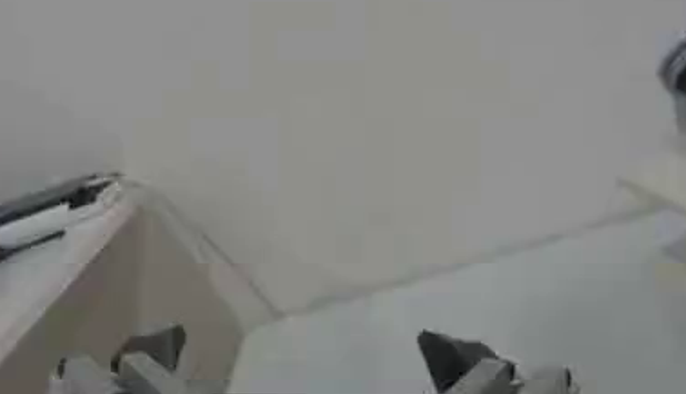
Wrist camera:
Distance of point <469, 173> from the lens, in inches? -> 25.9 inches from the camera.
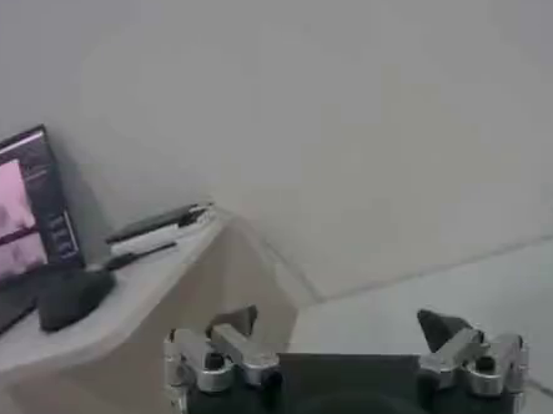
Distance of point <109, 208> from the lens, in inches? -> 30.1 inches from the camera.
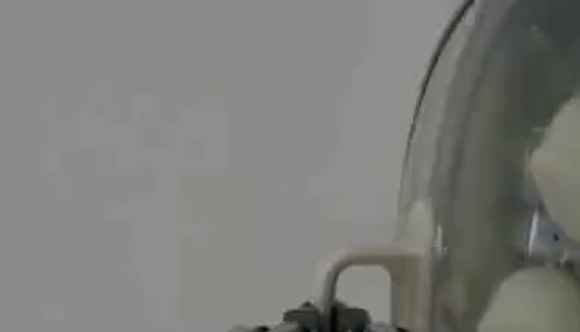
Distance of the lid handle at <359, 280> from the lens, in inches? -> 20.3 inches from the camera.
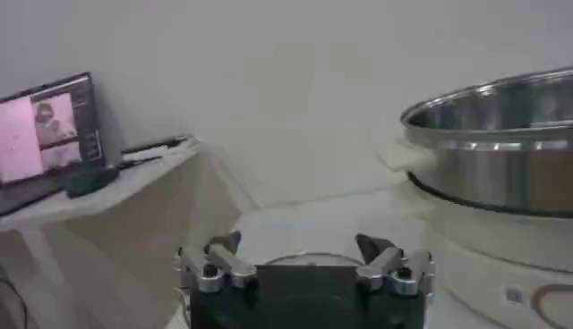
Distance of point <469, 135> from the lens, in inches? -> 10.1 inches from the camera.
